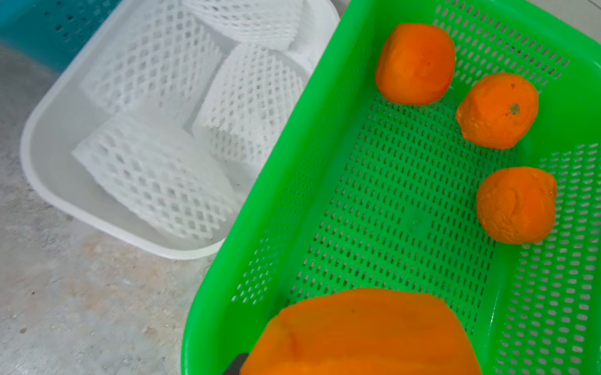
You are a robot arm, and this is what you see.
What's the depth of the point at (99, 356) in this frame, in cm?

Close to 27.4 centimetres.

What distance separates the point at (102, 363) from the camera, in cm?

Approximately 27.3 centimetres.

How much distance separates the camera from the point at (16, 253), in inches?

The point at (16, 253) sits about 11.5 inches away.

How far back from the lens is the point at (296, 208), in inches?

Roughly 10.3 inches from the viewpoint.

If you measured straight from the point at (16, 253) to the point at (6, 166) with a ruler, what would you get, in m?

It's about 0.070 metres.

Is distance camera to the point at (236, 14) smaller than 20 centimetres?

nope

